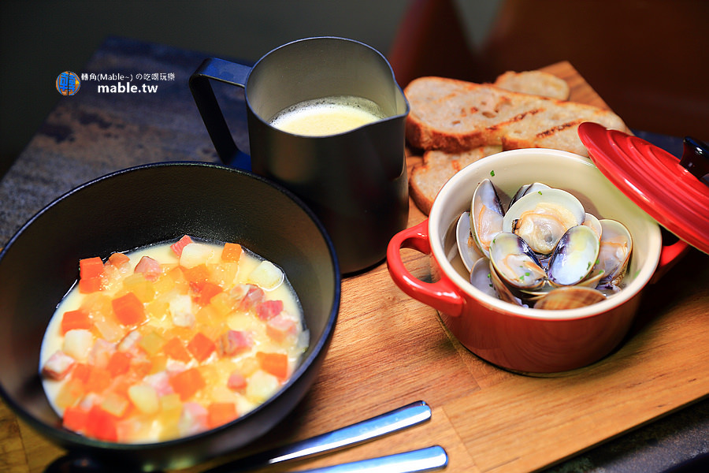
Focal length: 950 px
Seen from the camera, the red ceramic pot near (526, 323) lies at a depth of 41.7 centimeters.
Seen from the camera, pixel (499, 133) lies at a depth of 55.7 centimeters.
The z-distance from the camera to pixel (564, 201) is 46.7 centimeters.
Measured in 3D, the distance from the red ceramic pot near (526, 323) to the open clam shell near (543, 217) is 6.8 centimeters.
